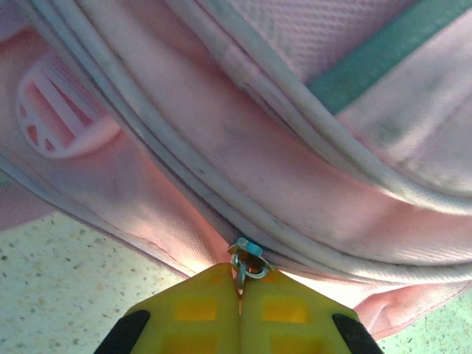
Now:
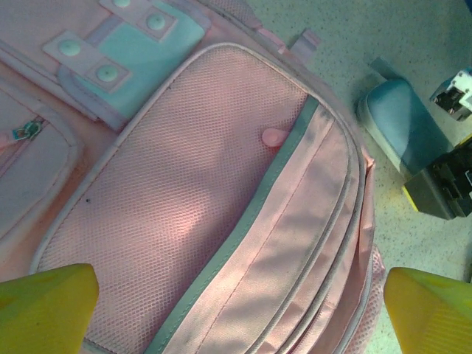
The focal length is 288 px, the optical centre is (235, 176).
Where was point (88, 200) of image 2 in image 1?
out of view
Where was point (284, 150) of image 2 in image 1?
out of view
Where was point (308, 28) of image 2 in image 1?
out of view
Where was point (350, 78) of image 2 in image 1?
out of view
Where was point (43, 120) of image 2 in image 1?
out of view
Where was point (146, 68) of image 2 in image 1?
out of view
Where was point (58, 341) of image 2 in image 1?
on the gripper
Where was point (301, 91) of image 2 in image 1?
out of view
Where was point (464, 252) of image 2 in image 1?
out of view
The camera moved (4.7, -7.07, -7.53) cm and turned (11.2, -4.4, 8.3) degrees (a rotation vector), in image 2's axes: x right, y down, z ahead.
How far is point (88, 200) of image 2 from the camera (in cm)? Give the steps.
In image 1: out of view, so can't triangulate
Estimated depth ≈ 17.7 cm
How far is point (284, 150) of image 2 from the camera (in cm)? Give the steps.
In image 1: out of view, so can't triangulate
Estimated depth ≈ 19.9 cm
